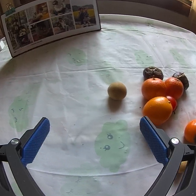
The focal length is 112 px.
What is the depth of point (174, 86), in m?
0.14
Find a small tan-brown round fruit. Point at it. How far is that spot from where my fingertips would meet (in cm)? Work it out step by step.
Where the fingertips would meet: pixel (94, 115), depth ~ 13.1 cm
Small tan-brown round fruit: pixel (117, 91), depth ~ 15.5 cm
Forward = object depth - fingertip depth = 15.5 - 13.1 = 2.4 cm
Right of the fingertips ~ 3.2 cm
Down from the fingertips ~ -2.8 cm
Distance = sqrt(forward**2 + right**2 + down**2) = sqrt(2.4**2 + 3.2**2 + (-2.8)**2) = 4.9 cm
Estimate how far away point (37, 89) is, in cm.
18.4
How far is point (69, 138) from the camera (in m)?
0.13
